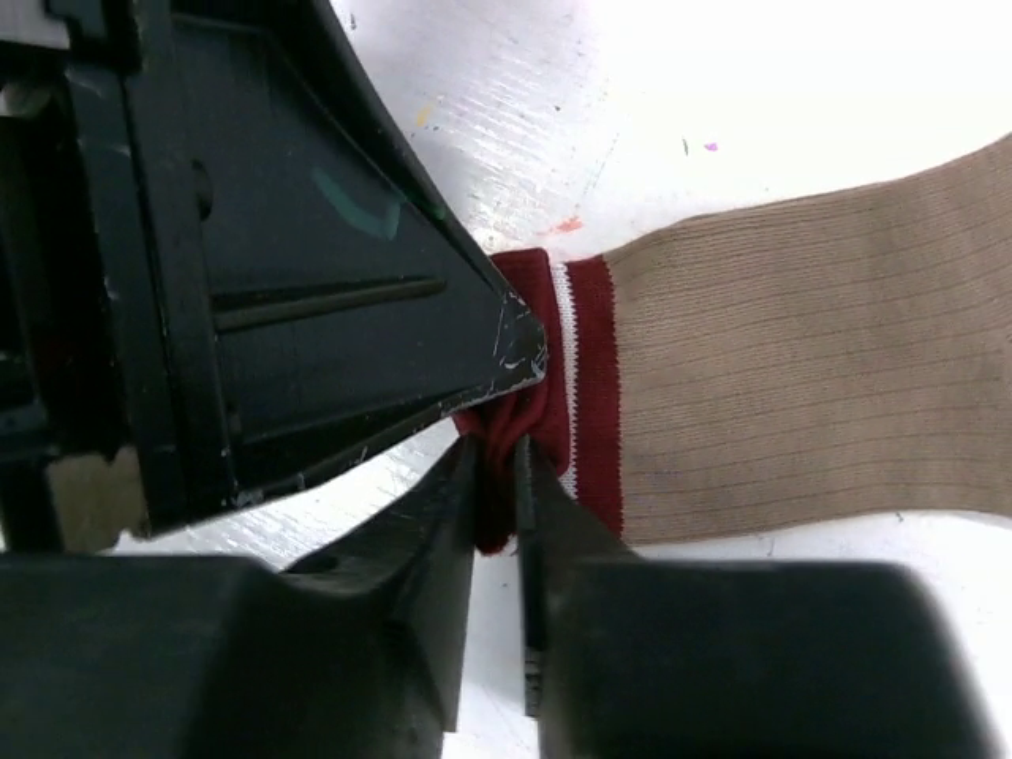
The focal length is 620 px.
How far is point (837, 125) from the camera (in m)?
0.16
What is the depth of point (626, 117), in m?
0.16
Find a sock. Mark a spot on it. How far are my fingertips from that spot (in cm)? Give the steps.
Where the fingertips would meet: at (496, 453), depth: about 14.9 cm
Sock: at (796, 362), depth: about 15.8 cm
Forward = object depth - fingertip depth = 15.8 - 14.9 = 0.9 cm
Right of the fingertips: about 7.6 cm
Down from the fingertips: about -2.2 cm
Straight-line distance = sqrt(forward^2 + right^2 + down^2) = sqrt(0.9^2 + 7.6^2 + (-2.2)^2) = 8.0 cm
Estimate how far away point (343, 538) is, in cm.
8.8
